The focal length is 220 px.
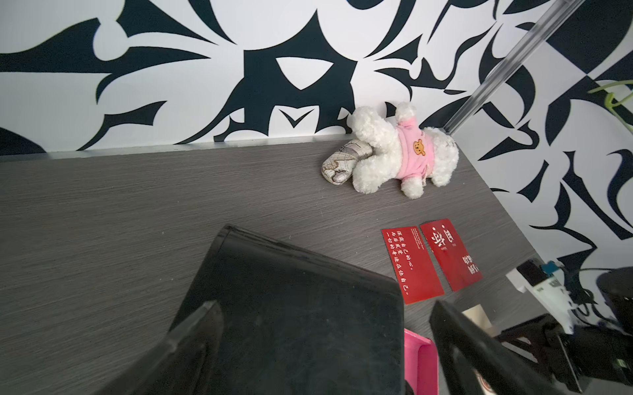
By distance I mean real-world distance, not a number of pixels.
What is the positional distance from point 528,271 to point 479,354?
392 millimetres

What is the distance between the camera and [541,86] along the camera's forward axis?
1.962 feet

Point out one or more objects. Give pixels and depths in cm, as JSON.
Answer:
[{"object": "black drawer cabinet", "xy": [291, 325], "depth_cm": 18.3}, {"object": "patterned roll", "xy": [344, 164], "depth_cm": 50.8}]

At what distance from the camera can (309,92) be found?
0.50 metres

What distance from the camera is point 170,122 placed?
0.43 metres

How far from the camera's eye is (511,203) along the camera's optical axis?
68.7cm

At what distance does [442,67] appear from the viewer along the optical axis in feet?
1.97

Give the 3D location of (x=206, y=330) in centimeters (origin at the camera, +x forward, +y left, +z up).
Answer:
(8.2, 4.3, -4.9)

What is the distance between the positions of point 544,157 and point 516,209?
0.515 feet

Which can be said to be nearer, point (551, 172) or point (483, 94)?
point (551, 172)

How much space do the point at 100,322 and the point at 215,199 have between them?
0.21 metres

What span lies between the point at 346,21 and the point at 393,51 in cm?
14.7

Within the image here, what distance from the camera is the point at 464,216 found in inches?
23.11

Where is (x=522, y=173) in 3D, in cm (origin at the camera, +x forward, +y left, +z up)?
(65.6, -59.4, 4.5)

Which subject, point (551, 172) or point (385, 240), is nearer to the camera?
point (385, 240)

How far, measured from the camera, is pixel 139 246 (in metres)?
0.34

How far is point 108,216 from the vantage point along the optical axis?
1.158ft
